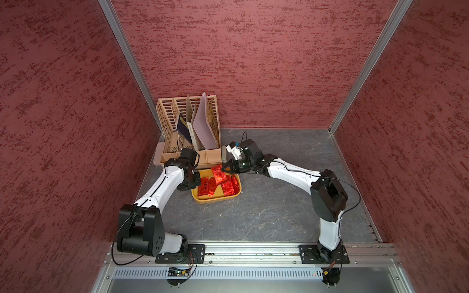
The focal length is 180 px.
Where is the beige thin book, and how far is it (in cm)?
(195, 144), 95.4 cm
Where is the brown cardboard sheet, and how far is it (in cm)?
(188, 103), 101.9 cm
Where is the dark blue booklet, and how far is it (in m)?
(182, 125), 0.973 m
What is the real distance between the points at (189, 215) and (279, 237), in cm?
44.0
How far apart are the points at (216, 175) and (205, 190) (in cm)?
11.6
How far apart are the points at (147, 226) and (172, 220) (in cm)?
47.3
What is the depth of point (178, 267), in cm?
74.2
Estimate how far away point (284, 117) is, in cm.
120.4
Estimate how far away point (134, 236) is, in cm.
43.6
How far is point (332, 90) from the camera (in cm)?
104.2
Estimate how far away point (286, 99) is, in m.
1.08
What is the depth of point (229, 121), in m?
1.23
